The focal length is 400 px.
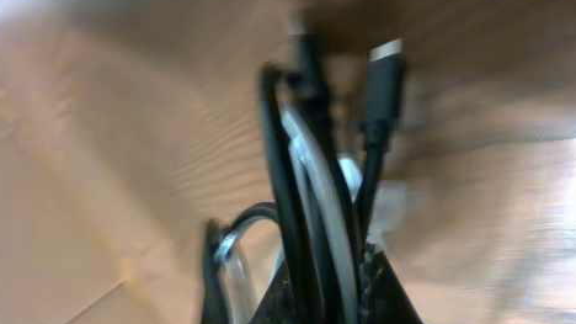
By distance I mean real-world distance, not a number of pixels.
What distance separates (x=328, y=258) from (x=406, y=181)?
0.065 metres

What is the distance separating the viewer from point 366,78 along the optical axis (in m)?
0.127

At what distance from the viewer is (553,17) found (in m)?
0.079

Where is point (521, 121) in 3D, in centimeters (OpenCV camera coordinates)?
(6.0, -1.0, 9.7)

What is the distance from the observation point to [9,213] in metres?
0.809

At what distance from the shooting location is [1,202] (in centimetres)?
80.6

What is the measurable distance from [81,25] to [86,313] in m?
0.721

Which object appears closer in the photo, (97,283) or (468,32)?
(468,32)

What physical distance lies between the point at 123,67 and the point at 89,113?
16.4 cm

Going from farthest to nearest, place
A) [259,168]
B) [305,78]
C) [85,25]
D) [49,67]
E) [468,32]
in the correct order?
[49,67] → [85,25] → [259,168] → [305,78] → [468,32]

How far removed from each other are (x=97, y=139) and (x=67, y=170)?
0.369m

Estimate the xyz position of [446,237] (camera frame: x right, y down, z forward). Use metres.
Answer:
(0.057, 0.027, 0.139)

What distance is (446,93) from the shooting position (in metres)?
0.108

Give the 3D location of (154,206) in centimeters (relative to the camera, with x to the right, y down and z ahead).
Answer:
(-13.4, 4.5, 42.2)

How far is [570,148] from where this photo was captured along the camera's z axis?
0.091 m

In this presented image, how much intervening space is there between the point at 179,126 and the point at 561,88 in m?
0.222

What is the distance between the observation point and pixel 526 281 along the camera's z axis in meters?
0.123

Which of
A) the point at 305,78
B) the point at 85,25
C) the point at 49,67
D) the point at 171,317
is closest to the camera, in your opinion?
the point at 305,78

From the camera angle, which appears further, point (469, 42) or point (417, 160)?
point (417, 160)

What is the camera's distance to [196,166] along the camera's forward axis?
281 millimetres

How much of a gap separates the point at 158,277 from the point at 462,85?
2.106 feet

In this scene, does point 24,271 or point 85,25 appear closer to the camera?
point 85,25

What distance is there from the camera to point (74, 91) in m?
0.413
